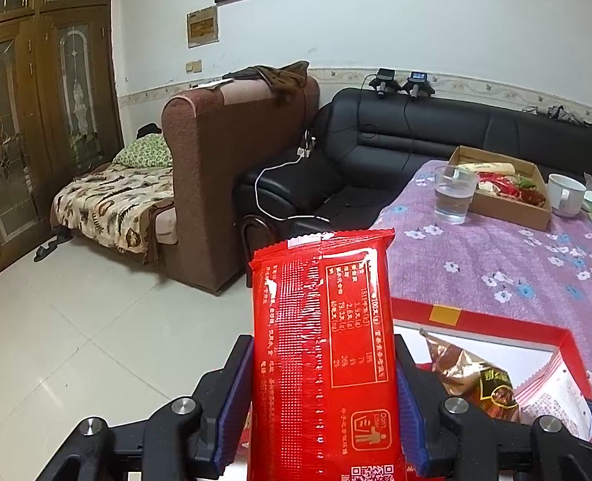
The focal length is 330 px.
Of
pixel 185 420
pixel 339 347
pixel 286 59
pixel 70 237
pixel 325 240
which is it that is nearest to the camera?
pixel 185 420

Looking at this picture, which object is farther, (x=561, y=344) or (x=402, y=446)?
(x=561, y=344)

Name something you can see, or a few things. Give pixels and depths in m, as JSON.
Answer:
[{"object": "red-rimmed box", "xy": [489, 320], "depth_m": 0.230}, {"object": "bright red snack packet", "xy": [325, 365], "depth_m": 0.096}]

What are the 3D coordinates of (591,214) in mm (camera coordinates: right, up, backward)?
(589, 62, -460)

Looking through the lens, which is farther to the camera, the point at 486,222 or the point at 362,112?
the point at 362,112

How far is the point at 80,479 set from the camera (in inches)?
1.73

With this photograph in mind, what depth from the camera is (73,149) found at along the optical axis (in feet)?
7.638

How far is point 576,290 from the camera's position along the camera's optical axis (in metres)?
0.290

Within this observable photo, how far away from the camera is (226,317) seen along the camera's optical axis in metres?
1.373

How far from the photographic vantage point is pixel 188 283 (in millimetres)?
1560

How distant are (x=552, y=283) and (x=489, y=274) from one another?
9.0cm

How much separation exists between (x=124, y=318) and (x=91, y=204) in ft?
2.595

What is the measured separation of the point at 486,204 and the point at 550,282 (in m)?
0.191

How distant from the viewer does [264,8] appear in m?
1.714

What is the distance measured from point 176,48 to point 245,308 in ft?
6.846

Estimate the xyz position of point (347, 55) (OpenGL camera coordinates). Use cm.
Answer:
(27.6, 106.0, -165.0)

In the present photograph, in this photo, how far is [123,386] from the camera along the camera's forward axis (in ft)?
3.372

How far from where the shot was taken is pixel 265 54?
73.85 inches
